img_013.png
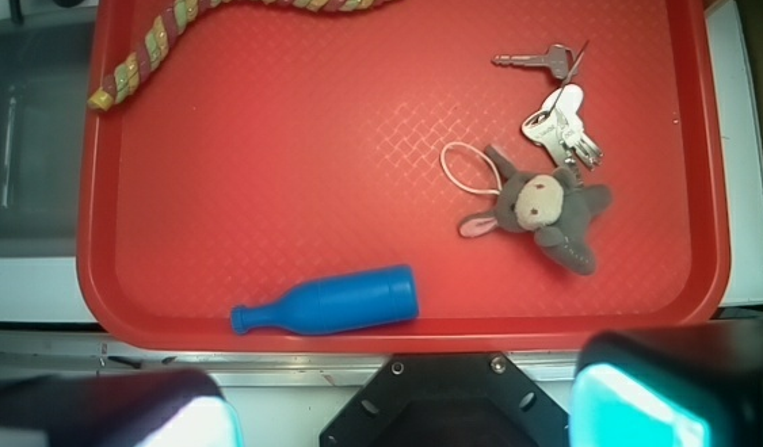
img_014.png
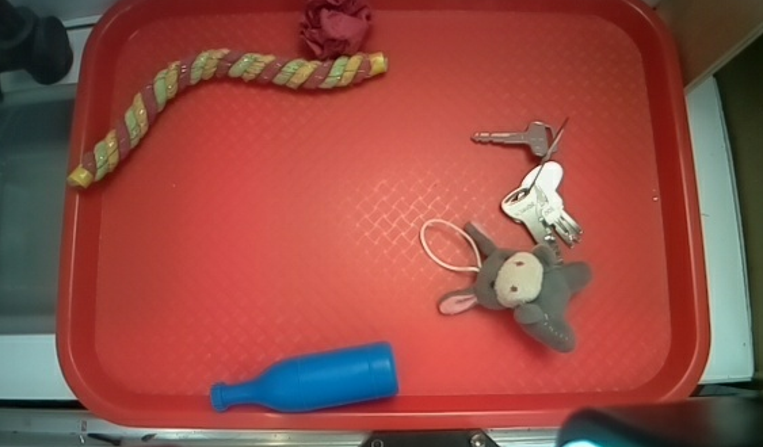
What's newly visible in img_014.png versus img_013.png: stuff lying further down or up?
Up.

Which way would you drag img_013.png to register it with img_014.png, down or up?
Down.

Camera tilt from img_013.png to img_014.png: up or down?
Up.

